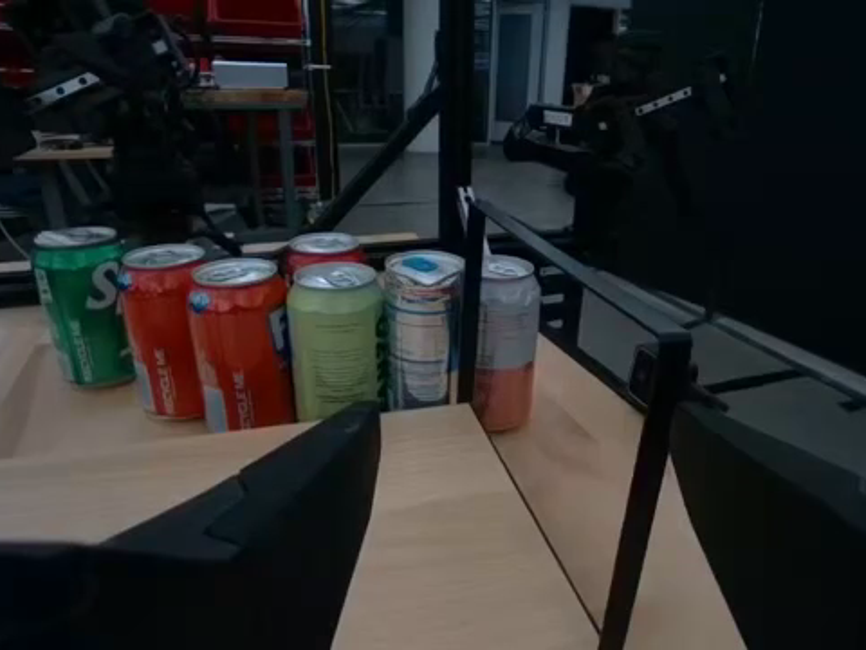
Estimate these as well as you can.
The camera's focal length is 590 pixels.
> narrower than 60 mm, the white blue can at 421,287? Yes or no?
yes
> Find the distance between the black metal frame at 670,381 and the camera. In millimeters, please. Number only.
172
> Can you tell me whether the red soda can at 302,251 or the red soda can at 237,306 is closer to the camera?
red soda can at 237,306
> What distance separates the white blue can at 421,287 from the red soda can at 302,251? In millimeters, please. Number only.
132
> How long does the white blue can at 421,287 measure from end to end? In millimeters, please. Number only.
103
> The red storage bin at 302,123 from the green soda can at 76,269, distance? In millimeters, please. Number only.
3113
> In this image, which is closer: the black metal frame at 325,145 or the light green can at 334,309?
light green can
